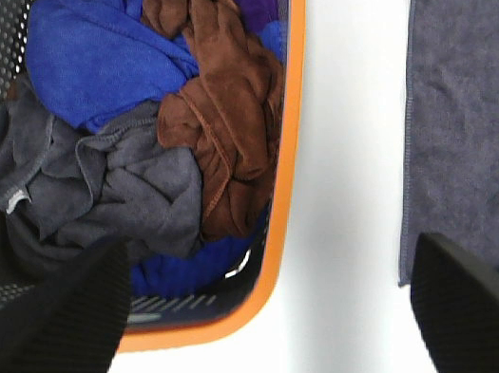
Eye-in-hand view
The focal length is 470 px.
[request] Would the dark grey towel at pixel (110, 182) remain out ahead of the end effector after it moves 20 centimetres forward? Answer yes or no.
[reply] yes
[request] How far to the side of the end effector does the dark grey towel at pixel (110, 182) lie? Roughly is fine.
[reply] Seen from the wrist camera, the dark grey towel at pixel (110, 182) is offset from the fingertips by 13 centimetres left.
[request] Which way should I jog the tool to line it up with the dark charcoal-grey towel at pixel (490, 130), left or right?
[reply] Relative to the end effector, the dark charcoal-grey towel at pixel (490, 130) falls on the right.
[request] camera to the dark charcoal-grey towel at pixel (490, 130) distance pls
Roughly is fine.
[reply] Along the camera's viewing axis, the dark charcoal-grey towel at pixel (490, 130) is 47 centimetres out.
